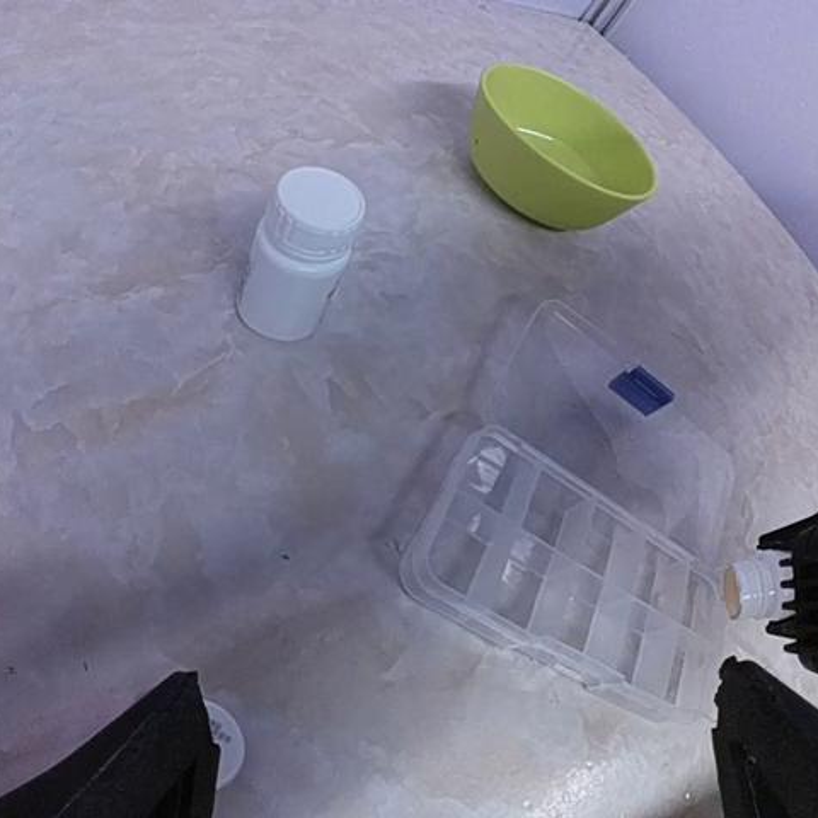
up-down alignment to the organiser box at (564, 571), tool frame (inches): down 2.4
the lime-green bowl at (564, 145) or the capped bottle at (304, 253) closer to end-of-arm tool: capped bottle
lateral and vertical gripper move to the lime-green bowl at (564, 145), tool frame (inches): right 2.7, up 3.2
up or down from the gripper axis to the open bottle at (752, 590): down
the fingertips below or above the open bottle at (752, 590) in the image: below
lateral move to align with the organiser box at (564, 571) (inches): right 1.6
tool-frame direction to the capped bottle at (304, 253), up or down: up
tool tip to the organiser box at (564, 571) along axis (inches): 4.2
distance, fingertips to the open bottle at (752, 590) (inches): 5.9
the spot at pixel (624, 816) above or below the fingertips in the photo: below
